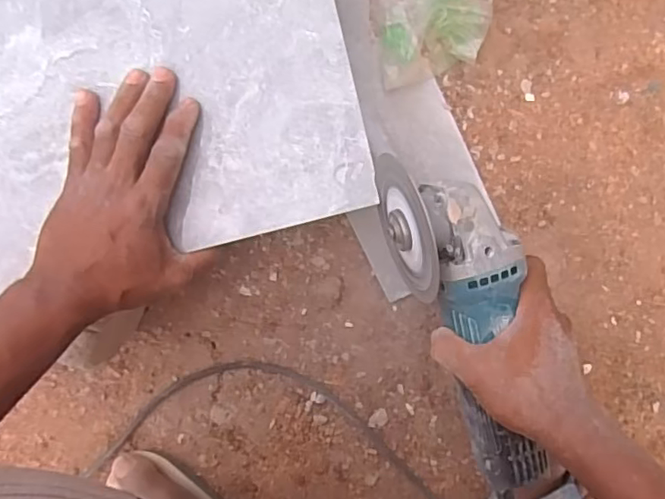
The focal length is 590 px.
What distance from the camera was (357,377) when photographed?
1.890 ft

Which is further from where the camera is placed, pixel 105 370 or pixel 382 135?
pixel 105 370

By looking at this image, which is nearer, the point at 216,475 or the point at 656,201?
the point at 656,201

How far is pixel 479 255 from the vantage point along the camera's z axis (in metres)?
0.39

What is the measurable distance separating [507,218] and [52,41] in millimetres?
400

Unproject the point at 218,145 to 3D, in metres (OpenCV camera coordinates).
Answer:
(-0.082, -0.076, 0.443)

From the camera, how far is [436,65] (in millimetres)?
533

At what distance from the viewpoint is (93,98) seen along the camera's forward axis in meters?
0.44

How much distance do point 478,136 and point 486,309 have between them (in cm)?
20.8

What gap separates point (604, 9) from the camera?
1.700 ft

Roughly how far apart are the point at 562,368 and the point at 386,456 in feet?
0.83

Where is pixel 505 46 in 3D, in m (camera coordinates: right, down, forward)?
(0.162, -0.188, 0.532)

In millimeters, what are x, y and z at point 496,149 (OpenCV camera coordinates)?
(156, -95, 542)

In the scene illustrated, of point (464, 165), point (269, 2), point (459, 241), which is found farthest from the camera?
point (464, 165)

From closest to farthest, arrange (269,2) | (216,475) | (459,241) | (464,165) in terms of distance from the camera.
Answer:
(459,241) → (269,2) → (464,165) → (216,475)

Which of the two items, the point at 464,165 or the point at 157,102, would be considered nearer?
the point at 157,102

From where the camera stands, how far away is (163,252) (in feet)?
1.41

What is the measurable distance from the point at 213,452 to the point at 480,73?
442 millimetres

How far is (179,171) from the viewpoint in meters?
0.43

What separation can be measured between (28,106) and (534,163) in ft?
1.37

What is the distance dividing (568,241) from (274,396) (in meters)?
0.32

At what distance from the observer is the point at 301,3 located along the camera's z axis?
42.8cm

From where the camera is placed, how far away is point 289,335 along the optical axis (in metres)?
0.57
